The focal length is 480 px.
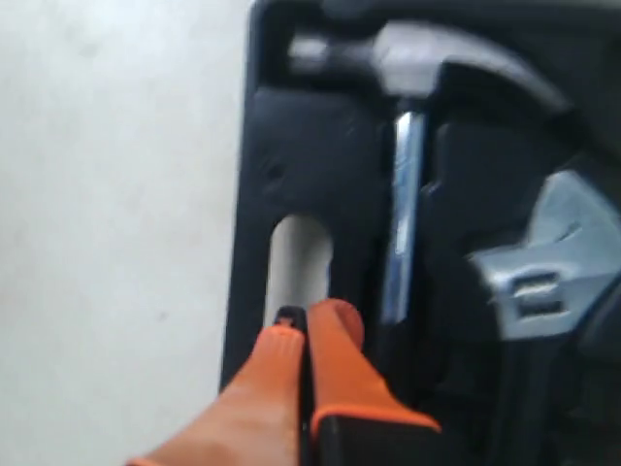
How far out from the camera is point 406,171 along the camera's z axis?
0.525ft

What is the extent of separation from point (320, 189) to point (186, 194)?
6.0 cm

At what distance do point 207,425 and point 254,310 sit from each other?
3.80 inches

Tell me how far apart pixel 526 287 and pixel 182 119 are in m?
0.139

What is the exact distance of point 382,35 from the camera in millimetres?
156

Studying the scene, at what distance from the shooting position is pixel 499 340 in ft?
0.538

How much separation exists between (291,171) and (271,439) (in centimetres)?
10.5

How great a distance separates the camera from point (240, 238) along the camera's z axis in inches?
6.39

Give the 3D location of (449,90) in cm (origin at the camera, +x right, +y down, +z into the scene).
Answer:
(4.6, -4.0, 15.7)

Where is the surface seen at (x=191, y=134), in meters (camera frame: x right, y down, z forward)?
(-0.046, -0.030, 0.186)

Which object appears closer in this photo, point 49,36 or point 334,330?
point 334,330

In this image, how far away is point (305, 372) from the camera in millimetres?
95

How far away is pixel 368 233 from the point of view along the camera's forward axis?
16.1cm

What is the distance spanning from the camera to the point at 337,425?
0.068 metres

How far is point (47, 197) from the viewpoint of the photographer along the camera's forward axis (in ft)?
0.652

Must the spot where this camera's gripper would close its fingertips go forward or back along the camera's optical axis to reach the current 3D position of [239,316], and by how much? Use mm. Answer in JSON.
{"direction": "forward", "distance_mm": 44}

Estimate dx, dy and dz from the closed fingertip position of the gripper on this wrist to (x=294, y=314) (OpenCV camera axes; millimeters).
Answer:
(-3, -9, -12)

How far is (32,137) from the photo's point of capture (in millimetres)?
197

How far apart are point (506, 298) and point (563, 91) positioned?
0.070 meters

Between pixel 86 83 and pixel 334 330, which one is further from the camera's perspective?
pixel 86 83

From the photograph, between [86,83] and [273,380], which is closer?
[273,380]

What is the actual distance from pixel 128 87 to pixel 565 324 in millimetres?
181

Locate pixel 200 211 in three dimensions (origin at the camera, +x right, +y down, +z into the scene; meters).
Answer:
(-0.043, -0.001, 0.188)

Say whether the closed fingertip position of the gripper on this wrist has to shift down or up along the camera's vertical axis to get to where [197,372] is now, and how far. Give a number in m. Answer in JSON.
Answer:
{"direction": "down", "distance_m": 0.033}

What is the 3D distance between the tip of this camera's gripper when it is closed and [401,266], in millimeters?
54
